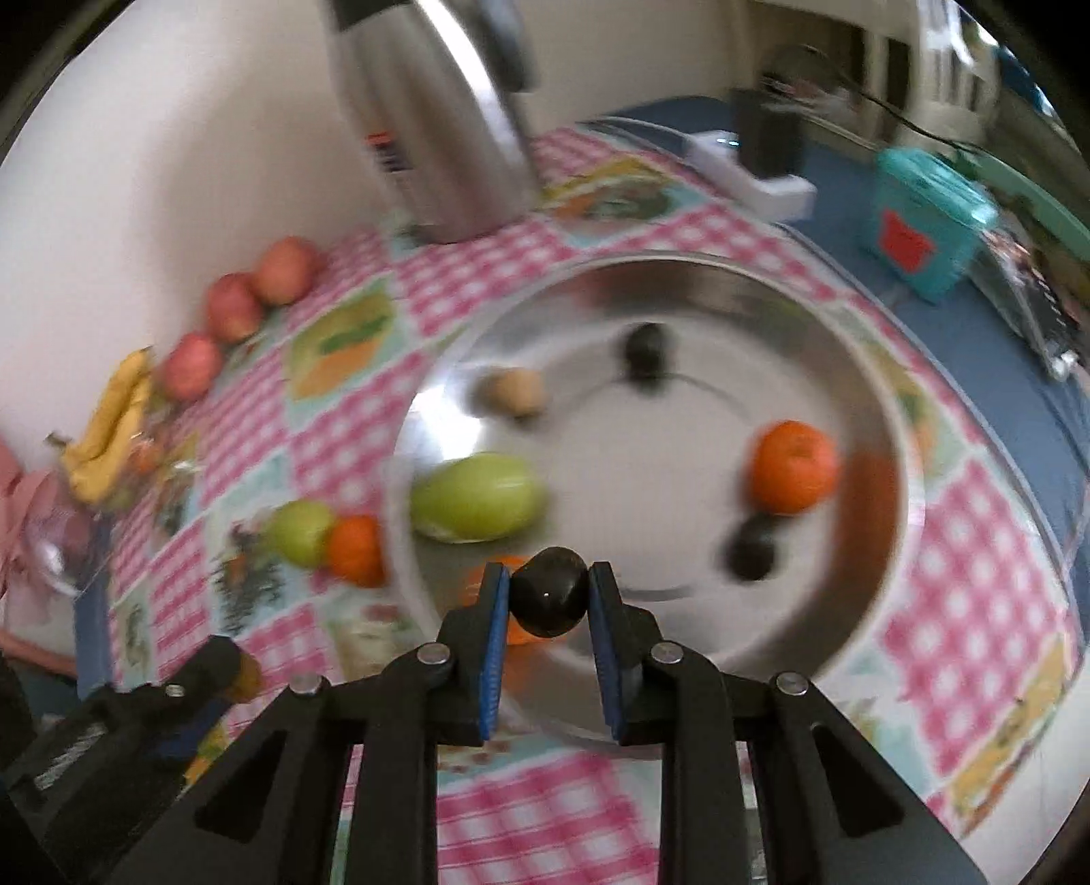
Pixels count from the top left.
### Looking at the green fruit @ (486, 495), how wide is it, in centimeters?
Approx. 3.6 centimeters.

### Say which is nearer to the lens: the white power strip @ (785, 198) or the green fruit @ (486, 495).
The green fruit.

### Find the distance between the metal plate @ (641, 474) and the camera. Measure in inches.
Approx. 7.5 inches.

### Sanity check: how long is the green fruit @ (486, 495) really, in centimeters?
Approx. 5.8 centimeters.

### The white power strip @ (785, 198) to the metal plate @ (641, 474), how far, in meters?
Approx. 0.235 meters.

